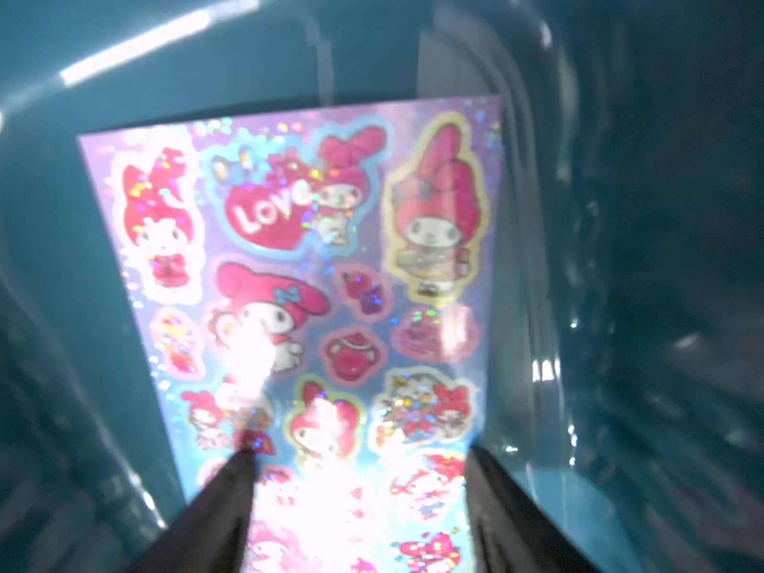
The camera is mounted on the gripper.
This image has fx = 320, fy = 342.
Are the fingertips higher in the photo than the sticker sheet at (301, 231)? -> no
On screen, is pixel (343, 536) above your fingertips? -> no
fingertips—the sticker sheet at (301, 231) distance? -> roughly 67 millimetres
